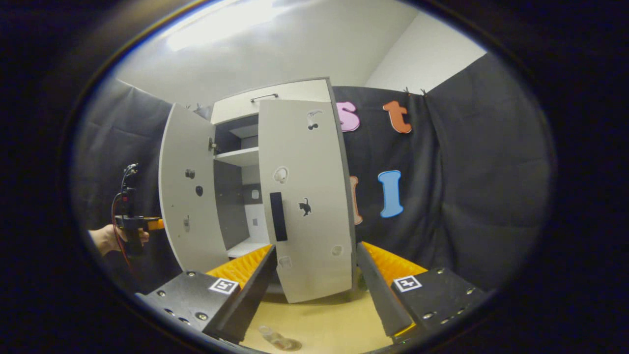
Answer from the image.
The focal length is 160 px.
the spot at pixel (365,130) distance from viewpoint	94.3 centimetres
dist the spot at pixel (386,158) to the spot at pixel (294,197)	73.1 centimetres
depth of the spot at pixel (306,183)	46.5 centimetres
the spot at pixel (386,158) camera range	92.2 centimetres
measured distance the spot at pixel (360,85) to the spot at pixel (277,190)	277.4 centimetres
